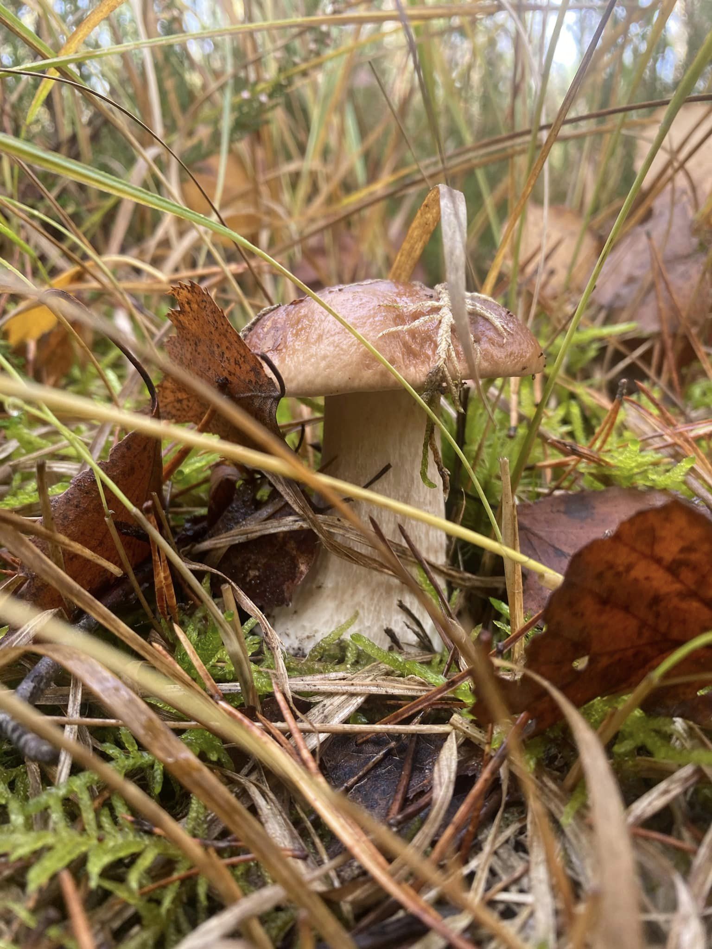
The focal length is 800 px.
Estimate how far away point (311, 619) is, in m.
0.208
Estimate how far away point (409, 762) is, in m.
0.152
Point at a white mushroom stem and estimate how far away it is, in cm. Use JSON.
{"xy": [357, 463], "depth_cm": 21.3}
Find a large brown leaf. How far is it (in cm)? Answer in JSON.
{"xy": [91, 519], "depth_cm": 17.1}
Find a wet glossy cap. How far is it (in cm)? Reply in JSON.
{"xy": [404, 348], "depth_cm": 16.9}
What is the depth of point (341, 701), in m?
0.170
